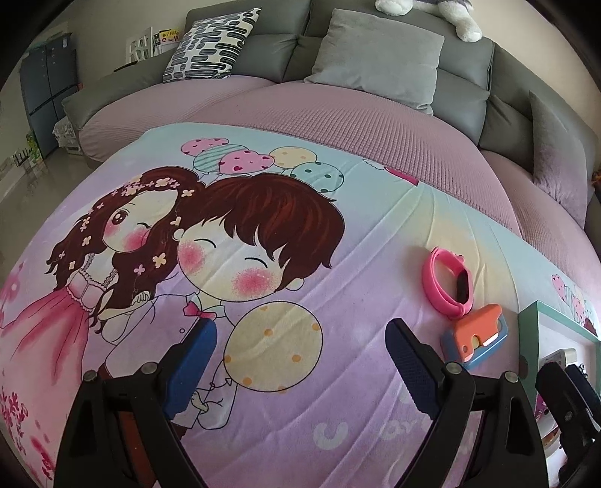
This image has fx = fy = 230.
point <435, 130> further from lens than point <144, 377>
Answer yes or no. Yes.
I want the one farther from the camera, point <447, 122> or point <481, 276>. Point <447, 122>.
Which of the two, point <378, 110> or point <399, 429>, is further from the camera? Point <378, 110>.
